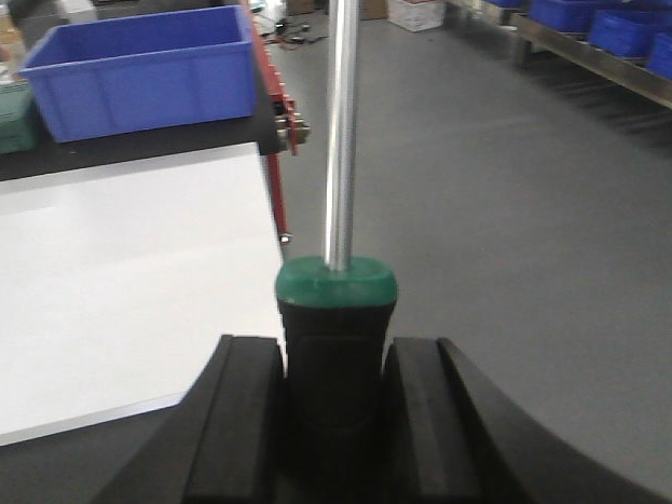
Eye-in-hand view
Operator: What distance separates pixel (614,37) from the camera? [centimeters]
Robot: 258cm, roughly.
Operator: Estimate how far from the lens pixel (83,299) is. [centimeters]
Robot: Close to 82cm.
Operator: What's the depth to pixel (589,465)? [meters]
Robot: Somewhere near 0.07m.
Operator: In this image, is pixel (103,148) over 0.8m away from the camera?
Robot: Yes.
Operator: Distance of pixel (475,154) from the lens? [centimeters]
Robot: The depth is 260cm.
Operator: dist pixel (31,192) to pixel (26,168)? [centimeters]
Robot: Roughly 11cm.
